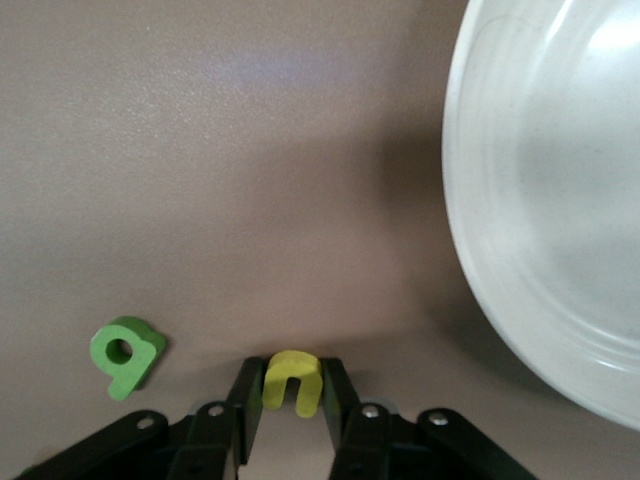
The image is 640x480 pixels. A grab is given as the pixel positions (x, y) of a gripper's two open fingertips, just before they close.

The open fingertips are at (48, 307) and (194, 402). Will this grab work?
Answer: Yes

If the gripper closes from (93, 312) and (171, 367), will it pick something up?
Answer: Yes

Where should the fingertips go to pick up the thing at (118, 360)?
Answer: [[74, 320], [171, 386]]

